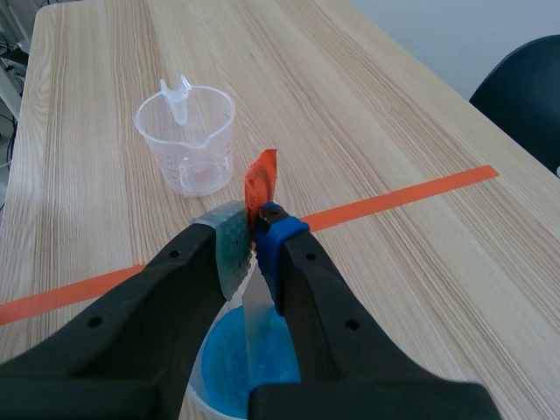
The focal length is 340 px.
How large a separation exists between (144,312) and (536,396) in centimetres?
30.7

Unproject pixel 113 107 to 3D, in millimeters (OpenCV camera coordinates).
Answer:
(-237, -139, 467)

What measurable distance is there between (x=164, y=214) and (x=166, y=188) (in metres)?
0.037

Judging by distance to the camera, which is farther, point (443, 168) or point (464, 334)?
point (443, 168)

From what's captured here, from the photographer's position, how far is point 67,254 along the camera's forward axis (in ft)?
1.068

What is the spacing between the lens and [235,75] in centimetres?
51.8

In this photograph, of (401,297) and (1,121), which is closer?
(401,297)

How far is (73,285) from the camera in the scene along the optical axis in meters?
0.306

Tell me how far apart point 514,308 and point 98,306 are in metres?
0.334

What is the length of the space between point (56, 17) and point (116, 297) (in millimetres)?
781

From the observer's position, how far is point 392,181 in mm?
386

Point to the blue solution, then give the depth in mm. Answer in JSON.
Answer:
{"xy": [229, 367], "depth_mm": 245}

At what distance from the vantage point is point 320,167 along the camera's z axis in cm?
40.0

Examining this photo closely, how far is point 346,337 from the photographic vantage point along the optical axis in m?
0.063

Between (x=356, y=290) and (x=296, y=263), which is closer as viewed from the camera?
(x=296, y=263)

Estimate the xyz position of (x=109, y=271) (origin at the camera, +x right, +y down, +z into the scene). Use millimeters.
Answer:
(-163, 59, 315)

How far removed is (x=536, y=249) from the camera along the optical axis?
0.332 m

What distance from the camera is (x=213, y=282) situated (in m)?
0.102
